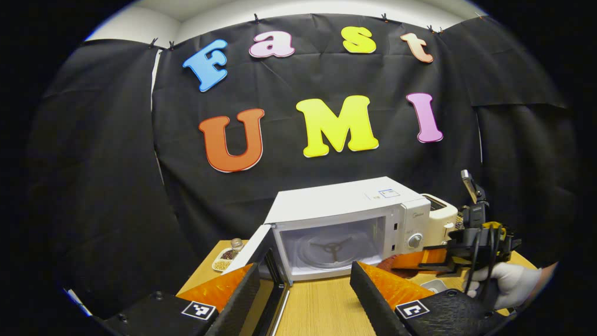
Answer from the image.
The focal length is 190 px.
More than 20 centimetres between the camera and the white microwave seen at (x=346, y=217)?
A) Yes
B) No
A)
More than 180 centimetres between the camera and the spot at (x=428, y=149)?
A) Yes
B) No
B)
More than 3 centimetres between the camera and the spot at (x=407, y=298)?
A) Yes
B) No
A)
More than 30 centimetres between the camera and the spot at (x=231, y=229)?
A) No
B) Yes
B)
